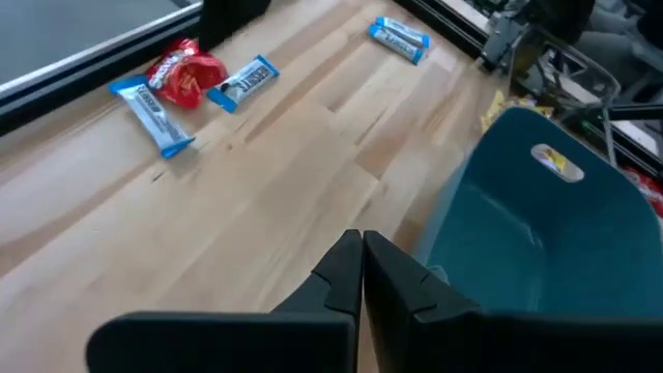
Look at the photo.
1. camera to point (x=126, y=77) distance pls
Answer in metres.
~0.332 metres.
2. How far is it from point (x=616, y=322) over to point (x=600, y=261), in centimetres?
~39.4 centimetres.
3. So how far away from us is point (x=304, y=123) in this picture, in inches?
~15.3 inches.
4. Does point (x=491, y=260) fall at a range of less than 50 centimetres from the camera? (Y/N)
Y.
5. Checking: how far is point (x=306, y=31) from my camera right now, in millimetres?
~474 millimetres.
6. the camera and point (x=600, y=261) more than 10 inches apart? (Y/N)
Y.
